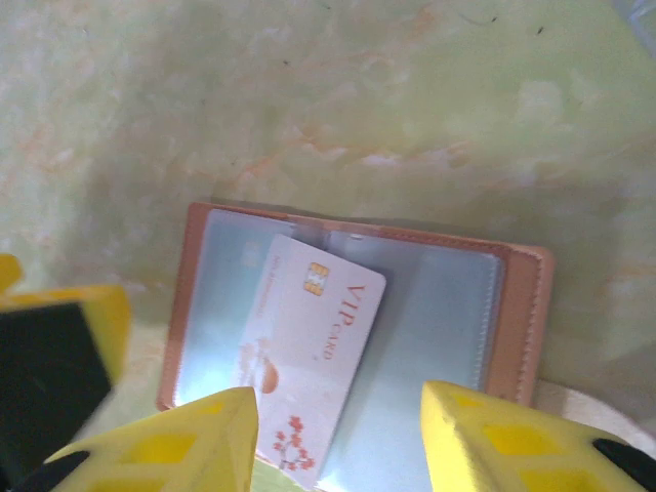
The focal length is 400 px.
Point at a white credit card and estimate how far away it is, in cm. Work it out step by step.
Pixel: (313, 337)
Edge pixels: (261, 457), (332, 255)
Size in the image = √((332 - 261)² + (457 - 255)²) = 214 px
True size ≈ 8.6 cm
Distance = focal length × true size / size in the image = 400 × 8.6 / 214 = 16.1 cm
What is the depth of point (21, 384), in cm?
11.3
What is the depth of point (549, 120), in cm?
13.2
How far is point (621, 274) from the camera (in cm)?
11.8
